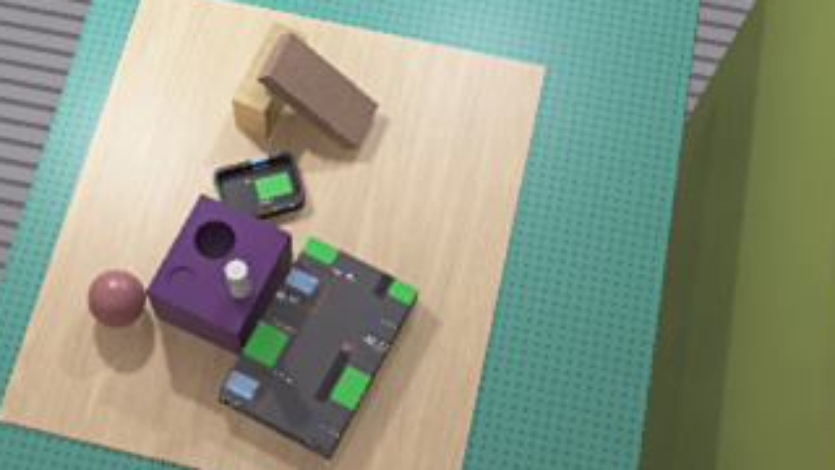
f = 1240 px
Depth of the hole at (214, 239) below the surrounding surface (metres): 0.030 m
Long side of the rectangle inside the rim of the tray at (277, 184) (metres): 0.077 m
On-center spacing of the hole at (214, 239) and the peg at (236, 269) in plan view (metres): 0.055 m
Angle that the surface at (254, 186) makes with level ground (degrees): 0 deg
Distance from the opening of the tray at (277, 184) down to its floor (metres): 0.011 m
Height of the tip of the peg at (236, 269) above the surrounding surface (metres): 0.049 m
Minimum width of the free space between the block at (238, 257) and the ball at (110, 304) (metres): 0.008 m
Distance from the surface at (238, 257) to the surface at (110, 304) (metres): 0.130 m
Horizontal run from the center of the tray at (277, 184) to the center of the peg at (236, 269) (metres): 0.133 m
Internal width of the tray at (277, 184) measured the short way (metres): 0.052 m
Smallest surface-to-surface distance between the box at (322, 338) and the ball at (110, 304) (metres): 0.105 m
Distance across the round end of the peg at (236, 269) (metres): 0.018 m
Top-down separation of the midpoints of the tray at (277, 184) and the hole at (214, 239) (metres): 0.091 m
